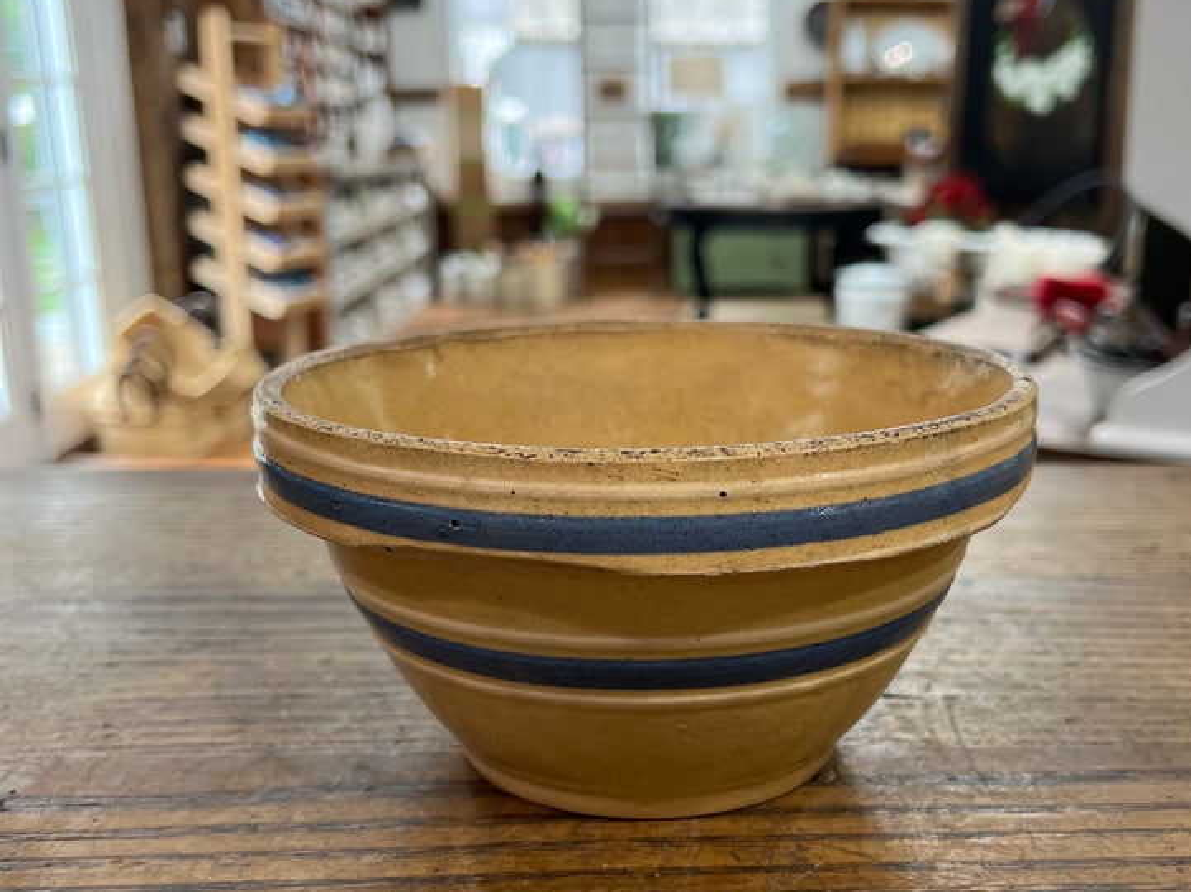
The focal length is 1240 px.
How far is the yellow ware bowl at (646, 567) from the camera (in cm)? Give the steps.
Edges: (258, 470), (1034, 470)
True span ≈ 25.6 cm
Apparent span = 1034 - 258 = 776 px
Depth = focal length * true span / apparent span = 1240 * 25.6 / 776 = 40.9 cm
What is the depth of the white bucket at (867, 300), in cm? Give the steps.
Edges: (833, 295), (910, 295)
True span ≈ 25.0 cm
Apparent span = 910 - 833 = 77 px
Depth = focal length * true span / apparent span = 1240 * 25.0 / 77 = 402.6 cm
